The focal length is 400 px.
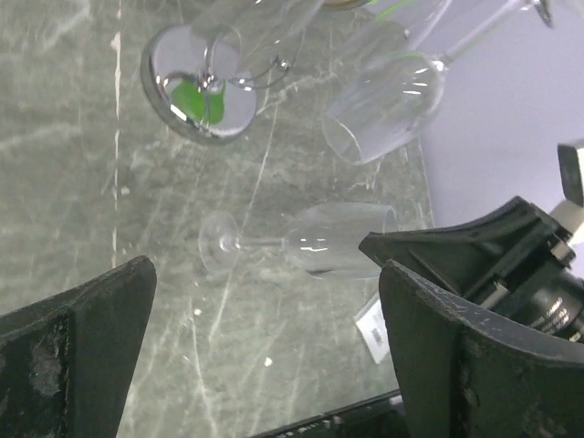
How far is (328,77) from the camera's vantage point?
0.65 m

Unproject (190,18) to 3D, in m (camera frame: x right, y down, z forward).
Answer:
(-0.127, -0.249, 0.485)

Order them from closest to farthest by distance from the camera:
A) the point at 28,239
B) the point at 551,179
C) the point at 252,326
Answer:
the point at 28,239
the point at 252,326
the point at 551,179

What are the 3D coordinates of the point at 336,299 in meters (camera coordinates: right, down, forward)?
(0.060, 0.111, 0.543)

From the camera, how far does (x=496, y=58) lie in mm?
766

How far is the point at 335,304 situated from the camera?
1.774 ft

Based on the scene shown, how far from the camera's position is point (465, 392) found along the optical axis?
0.08 m

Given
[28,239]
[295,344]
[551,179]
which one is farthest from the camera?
[551,179]

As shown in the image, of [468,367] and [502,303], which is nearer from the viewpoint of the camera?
[468,367]

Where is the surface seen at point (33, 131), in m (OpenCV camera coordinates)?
(-0.227, -0.077, 0.338)

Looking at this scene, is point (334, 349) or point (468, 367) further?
point (334, 349)

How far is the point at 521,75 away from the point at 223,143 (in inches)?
23.35

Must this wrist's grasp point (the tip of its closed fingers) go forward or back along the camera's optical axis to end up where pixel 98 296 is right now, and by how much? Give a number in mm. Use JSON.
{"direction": "back", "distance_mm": 46}

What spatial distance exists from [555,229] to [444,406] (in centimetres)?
21.4

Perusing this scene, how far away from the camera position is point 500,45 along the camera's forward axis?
0.77 meters

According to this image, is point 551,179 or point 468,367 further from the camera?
point 551,179

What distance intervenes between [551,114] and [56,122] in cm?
75.0

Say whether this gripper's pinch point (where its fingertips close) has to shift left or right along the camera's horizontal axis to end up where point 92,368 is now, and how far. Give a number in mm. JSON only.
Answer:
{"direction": "left", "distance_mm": 42}

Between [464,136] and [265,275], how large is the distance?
555 millimetres

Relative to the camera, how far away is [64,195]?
0.34 meters

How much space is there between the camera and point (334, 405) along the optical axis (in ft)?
1.63

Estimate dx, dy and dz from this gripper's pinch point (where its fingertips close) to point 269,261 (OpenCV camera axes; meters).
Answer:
(-0.018, 0.033, 0.333)

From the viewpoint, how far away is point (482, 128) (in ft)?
2.54

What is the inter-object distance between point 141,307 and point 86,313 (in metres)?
0.04

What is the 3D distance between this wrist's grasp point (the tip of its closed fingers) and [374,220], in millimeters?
201

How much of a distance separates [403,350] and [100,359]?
0.09 m

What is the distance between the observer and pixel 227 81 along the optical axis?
47.3 cm
